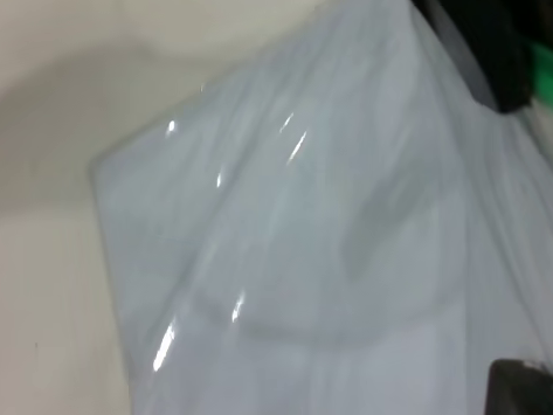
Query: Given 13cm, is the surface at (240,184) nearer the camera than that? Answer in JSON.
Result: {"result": false}
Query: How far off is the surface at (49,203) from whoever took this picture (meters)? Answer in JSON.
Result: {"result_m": 0.403}
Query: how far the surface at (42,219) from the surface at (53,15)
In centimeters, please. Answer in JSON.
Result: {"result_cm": 18.0}
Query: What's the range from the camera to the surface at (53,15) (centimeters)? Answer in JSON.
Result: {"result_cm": 50.6}
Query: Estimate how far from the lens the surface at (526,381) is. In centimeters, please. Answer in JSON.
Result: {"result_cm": 11.3}
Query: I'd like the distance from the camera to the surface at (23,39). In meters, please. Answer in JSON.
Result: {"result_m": 0.511}
